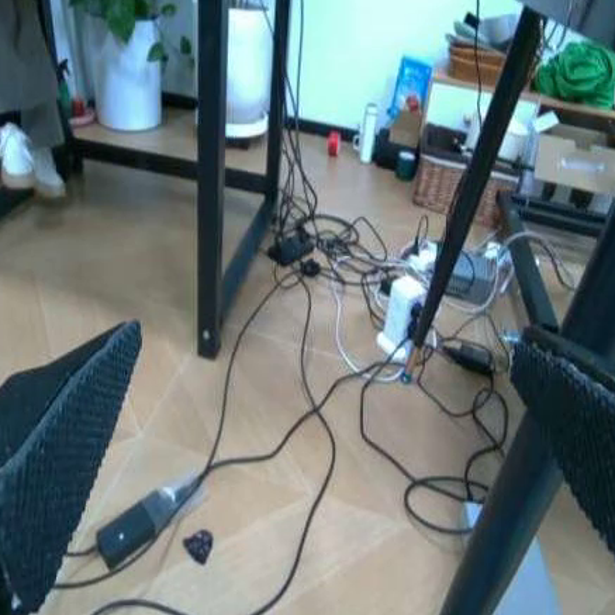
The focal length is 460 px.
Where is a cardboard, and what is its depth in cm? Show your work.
Location: (576, 159)
Opposite edges: (575, 187), (589, 129)
Apparent span = √((589 - 575)² + (187 - 129)²) = 60 px
True span ≈ 24.9 cm
Distance = focal length × true span / apparent span = 460 × 24.9 / 60 = 190.9 cm
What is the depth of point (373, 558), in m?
0.881
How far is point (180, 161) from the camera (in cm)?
177.9
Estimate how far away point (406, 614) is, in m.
0.813
